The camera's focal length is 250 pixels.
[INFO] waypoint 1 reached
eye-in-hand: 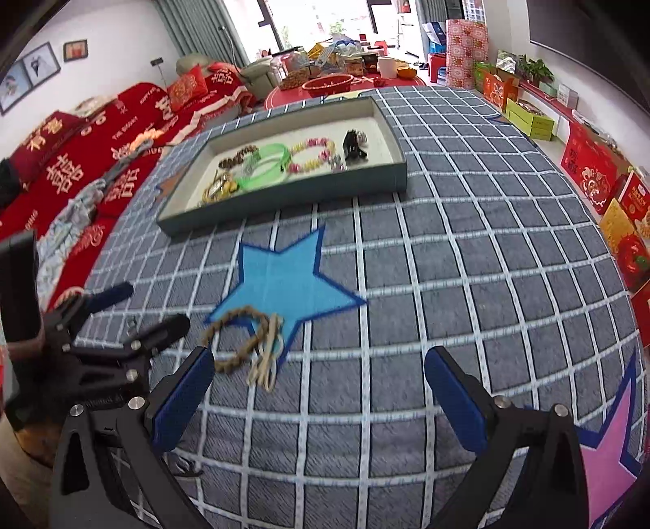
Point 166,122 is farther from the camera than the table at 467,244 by 122.6 centimetres.
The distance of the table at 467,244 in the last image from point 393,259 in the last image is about 6.5 centimetres.
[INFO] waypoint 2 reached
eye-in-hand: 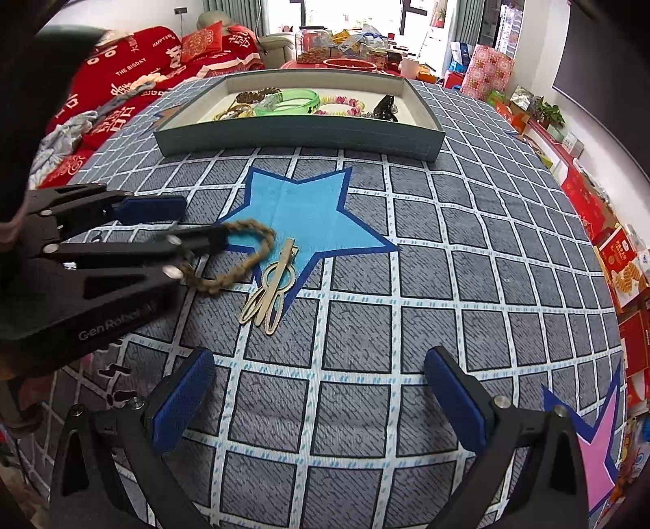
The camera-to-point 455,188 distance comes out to 18.3 centimetres.
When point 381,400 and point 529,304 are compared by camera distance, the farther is point 529,304.
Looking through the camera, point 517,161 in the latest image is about 23.0 centimetres away.
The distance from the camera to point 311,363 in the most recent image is 11.7 centimetres.
